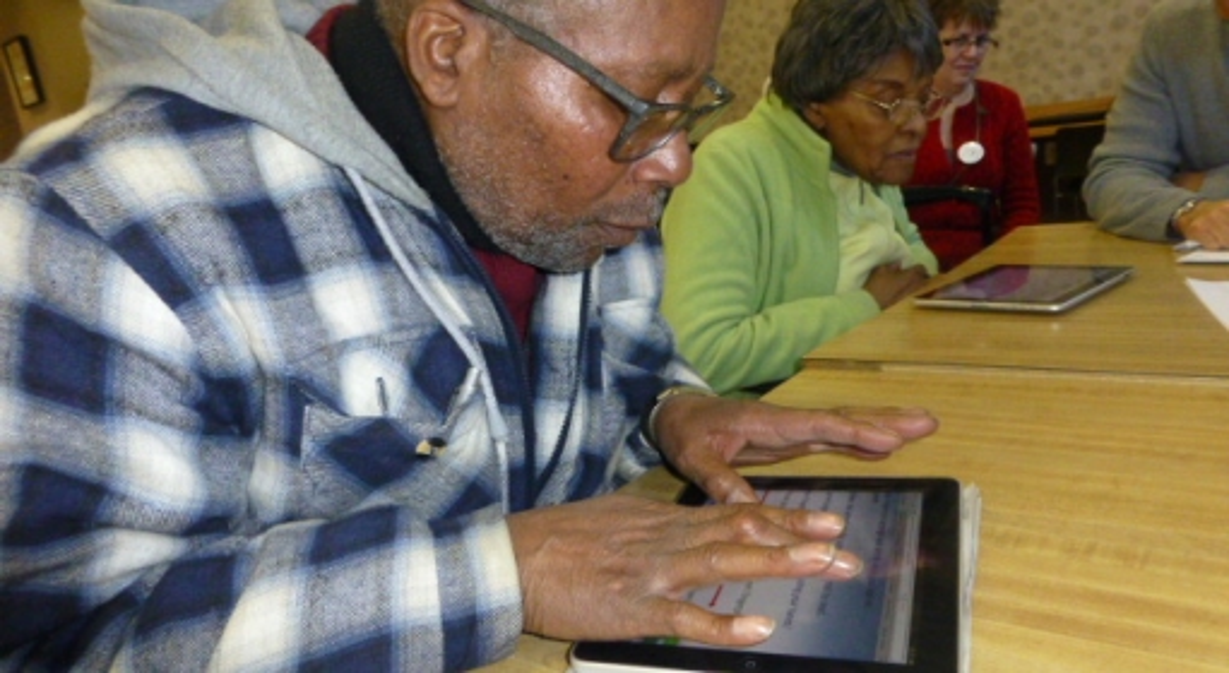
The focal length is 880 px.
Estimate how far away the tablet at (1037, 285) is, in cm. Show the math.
Edges: (915, 304), (1131, 270)
Real size ≈ 33.5 cm
Size in pixels = √((1131 − 915)² + (304 − 270)²) = 219 px
Distance from the camera = focal length × real size ÷ size in pixels = 880 × 33.5 ÷ 219 = 134.6 cm
